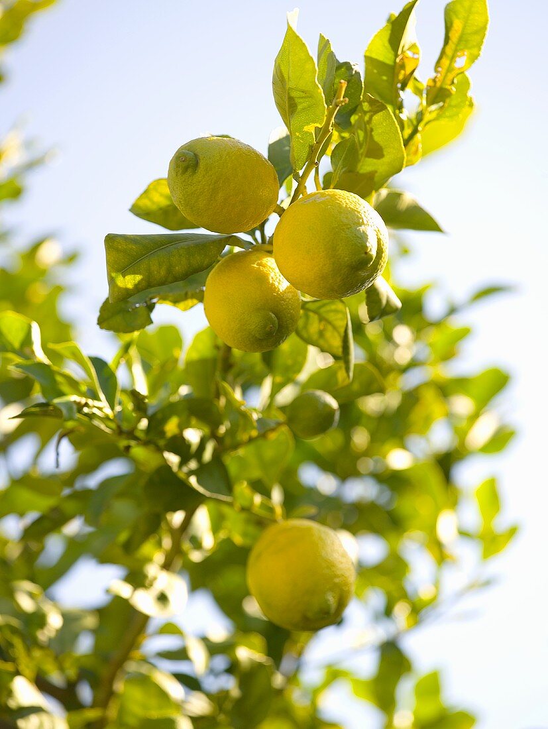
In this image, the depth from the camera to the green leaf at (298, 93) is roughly 63.7cm.
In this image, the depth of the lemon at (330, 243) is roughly 60.2cm.
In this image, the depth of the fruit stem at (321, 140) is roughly 64.3cm.
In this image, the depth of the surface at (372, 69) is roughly 71.3cm.
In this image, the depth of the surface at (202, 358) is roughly 81.9cm.
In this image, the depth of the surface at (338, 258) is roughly 60.4cm.
